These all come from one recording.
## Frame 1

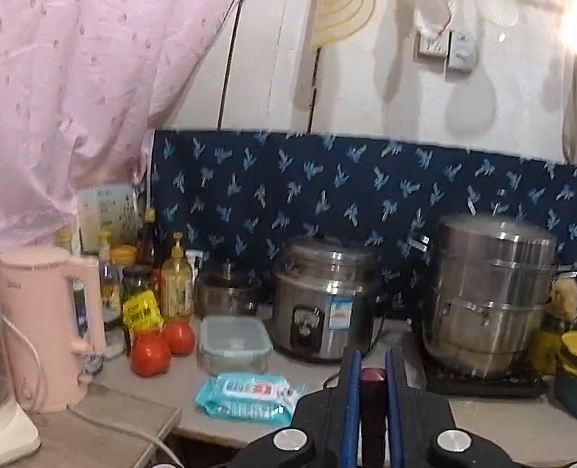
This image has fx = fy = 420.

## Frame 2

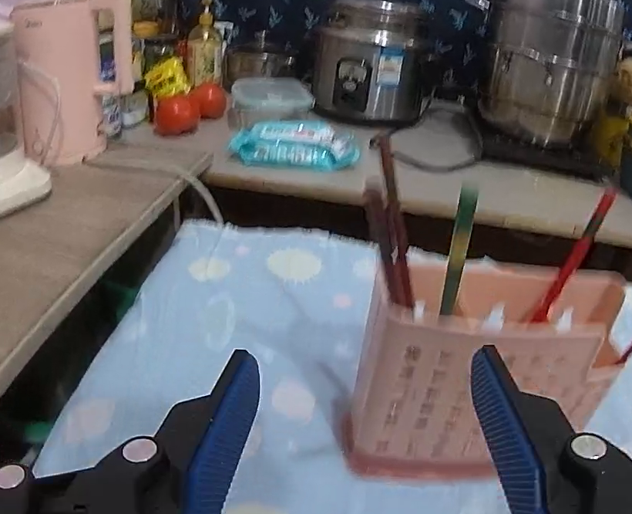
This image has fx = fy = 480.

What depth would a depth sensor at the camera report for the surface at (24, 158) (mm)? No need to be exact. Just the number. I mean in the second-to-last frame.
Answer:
699
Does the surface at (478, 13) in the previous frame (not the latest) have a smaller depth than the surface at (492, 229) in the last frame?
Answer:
no
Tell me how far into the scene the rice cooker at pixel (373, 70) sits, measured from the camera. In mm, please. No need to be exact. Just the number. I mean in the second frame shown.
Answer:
865
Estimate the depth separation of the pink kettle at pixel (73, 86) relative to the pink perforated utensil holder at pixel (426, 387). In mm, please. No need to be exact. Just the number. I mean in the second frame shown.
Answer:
309
